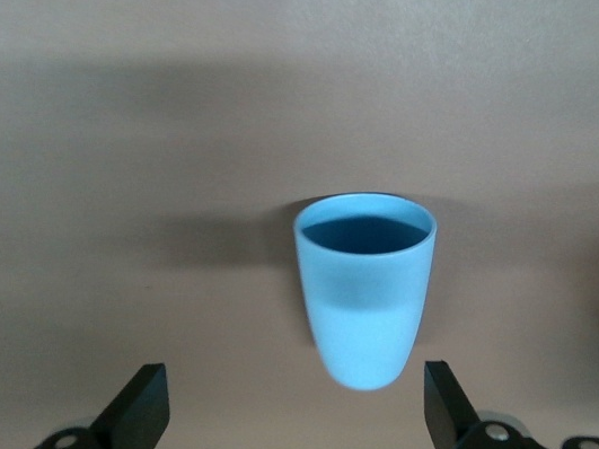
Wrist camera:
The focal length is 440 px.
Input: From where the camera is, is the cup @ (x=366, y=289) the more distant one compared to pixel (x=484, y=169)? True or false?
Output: false
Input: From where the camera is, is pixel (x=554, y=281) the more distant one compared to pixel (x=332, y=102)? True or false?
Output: true
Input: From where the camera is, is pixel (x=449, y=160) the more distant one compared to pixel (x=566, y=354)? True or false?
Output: false
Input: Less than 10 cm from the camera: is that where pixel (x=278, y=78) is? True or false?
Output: false
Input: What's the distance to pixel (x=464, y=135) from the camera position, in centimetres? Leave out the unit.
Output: 25.5
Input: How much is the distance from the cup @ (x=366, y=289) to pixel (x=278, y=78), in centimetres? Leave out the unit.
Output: 12.7
